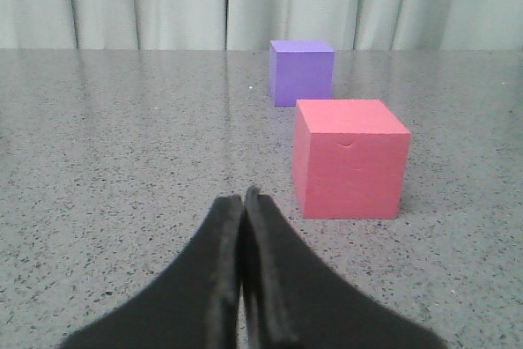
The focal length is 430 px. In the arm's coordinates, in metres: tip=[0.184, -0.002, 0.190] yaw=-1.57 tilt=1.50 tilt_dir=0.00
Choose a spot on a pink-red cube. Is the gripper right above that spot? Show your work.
Pink-red cube: pixel (349, 158)
Where the gripper would land: below the image
Error right in the image ≈ 0.068 m
Error up in the image ≈ 0.137 m
Image right, in the arm's axes = (cos(yaw), sin(yaw)) = (cos(-1.57), sin(-1.57)) = (0.001, -1.000)
Image up, in the arm's axes = (-sin(yaw), cos(yaw)) = (1.000, 0.001)
Move = error right * image right + error up * image up = 0.068 * (0.001, -1.000) + 0.137 * (1.000, 0.001) = (0.137, -0.068) m
Goal = tip + move = (0.184, -0.002) + (0.137, -0.068) = (0.321, -0.070) m
Length of the move = sqrt(0.137^2 + (-0.068)^2) = 0.153 m
Lined up (within 0.02 m)? 0.153 >= 0.02, so no
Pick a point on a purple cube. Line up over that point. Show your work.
Purple cube: pixel (302, 71)
Where the gripper would land: below the image
Error right in the image ≈ 0.069 m
Error up in the image ≈ 0.341 m
Image right, in the arm's axes = (cos(yaw), sin(yaw)) = (cos(-1.57), sin(-1.57)) = (0.001, -1.000)
Image up, in the arm's axes = (-sin(yaw), cos(yaw)) = (1.000, 0.001)
Move = error right * image right + error up * image up = 0.069 * (0.001, -1.000) + 0.341 * (1.000, 0.001) = (0.341, -0.069) m
Goal = tip + move = (0.184, -0.002) + (0.341, -0.069) = (0.525, -0.071) m
Length of the move = sqrt(0.341^2 + (-0.069)^2) = 0.348 m
Already lined up (within 0.02 m)? 0.348 >= 0.02, so no
